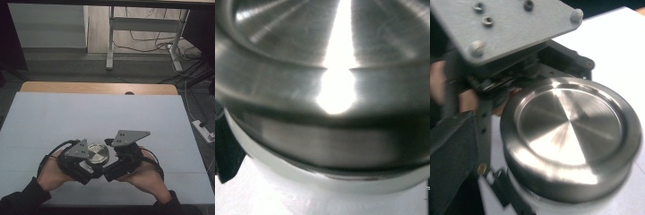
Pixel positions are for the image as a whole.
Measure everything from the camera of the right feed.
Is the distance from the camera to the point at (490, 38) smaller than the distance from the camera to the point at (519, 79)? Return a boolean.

True

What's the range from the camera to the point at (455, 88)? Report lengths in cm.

12.7 centimetres

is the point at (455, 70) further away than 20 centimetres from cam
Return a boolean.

False

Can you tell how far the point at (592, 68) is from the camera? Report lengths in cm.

14.9 centimetres

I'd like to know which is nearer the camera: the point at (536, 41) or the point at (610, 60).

The point at (536, 41)

